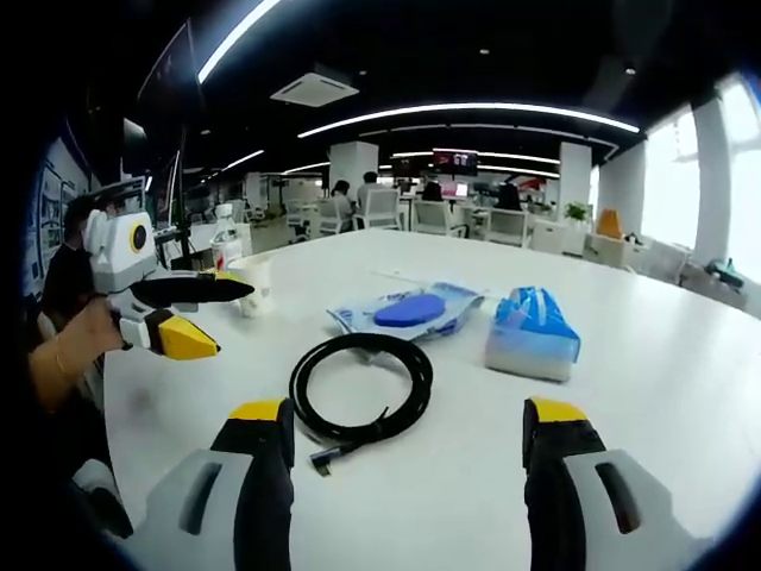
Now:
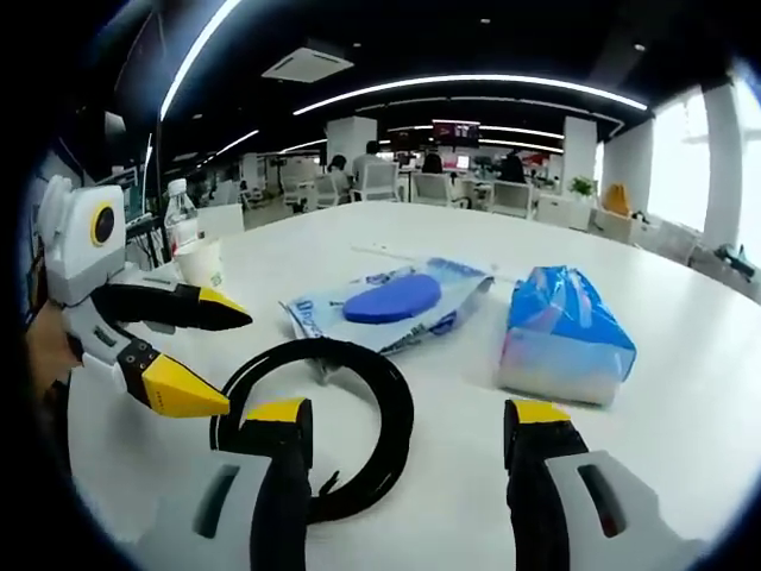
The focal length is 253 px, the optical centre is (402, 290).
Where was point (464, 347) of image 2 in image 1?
[462, 344]
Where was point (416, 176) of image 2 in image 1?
[417, 204]
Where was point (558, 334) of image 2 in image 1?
[523, 329]
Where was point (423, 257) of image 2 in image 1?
[430, 281]
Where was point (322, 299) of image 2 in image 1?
[358, 310]
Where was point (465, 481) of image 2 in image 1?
[466, 419]
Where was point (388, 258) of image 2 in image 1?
[402, 281]
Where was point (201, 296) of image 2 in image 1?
moved
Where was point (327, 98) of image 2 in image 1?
[332, 122]
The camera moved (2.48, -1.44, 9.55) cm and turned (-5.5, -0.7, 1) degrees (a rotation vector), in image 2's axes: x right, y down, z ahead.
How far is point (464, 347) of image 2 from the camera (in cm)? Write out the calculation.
In image 1: (462, 344)
Lens distortion: small
With the camera's turn undone = (462, 344) rotated by (5.5, 0.7, -1) degrees = (465, 318)
Disparity in y = 318 - 347 = -29 px
Pixels from centre = 318 - 290 = 28 px
Depth = (focal length * move down - pixels from centre * move ahead) / disparity = (253 * (-1.44) - 28 * 9.55) / (-29) = (-364.32 - 267.4) / (-29) = -631.72 / (-29) = 21.8 cm
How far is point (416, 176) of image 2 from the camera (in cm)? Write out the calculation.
In image 1: (417, 204)
Lens distortion: too large to triangulate
Estimated depth ~ 202.8 cm
